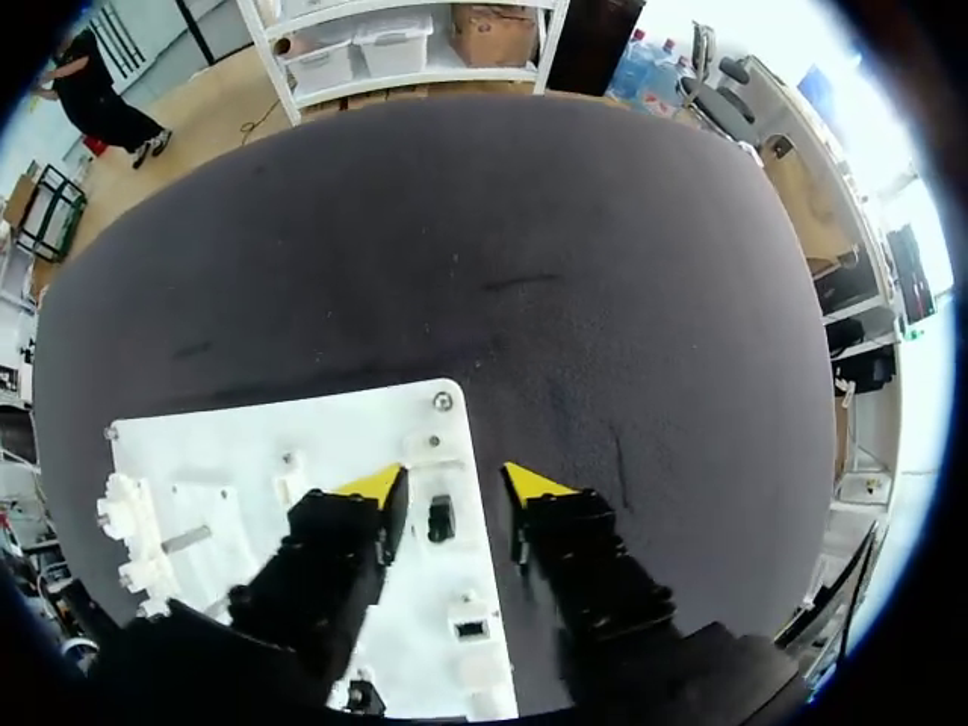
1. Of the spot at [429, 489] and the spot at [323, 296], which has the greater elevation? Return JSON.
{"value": "spot at [429, 489]"}
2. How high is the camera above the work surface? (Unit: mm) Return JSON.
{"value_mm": 164}
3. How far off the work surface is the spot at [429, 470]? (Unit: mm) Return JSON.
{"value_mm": 27}
